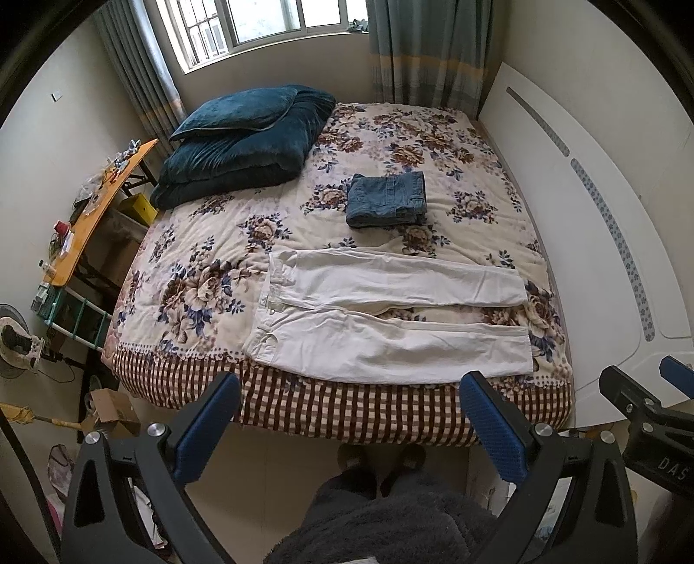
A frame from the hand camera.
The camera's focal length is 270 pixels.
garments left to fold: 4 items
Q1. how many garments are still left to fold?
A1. 4 items

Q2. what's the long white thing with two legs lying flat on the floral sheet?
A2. It's a pair of white pants.

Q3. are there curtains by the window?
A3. yes, there are

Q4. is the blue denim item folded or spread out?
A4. folded up

Q5. Which sits closer to the camera, pixel 397,325 or the folded teal quilt near 243,160, in this frame?
A5. pixel 397,325

